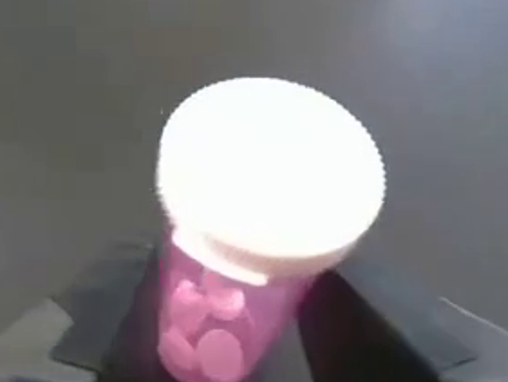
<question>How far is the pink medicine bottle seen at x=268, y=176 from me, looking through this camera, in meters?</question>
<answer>0.069 meters</answer>
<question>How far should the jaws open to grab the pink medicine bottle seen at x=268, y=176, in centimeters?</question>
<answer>2.2 centimeters</answer>
